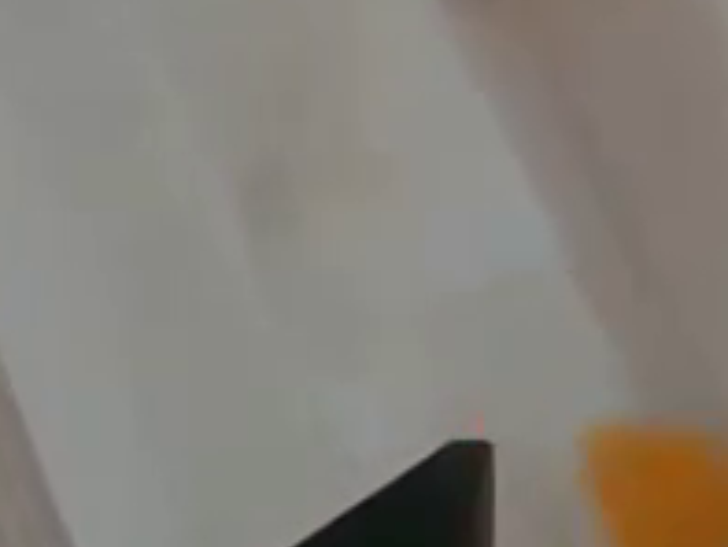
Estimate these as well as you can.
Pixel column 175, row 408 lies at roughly 8 in from the camera.
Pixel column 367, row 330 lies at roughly 7 in from the camera.
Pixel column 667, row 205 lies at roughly 7 in from the camera.
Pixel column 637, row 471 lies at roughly 7 in from the camera.
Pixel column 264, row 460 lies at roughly 7 in from the camera.
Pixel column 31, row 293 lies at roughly 8 in from the camera.
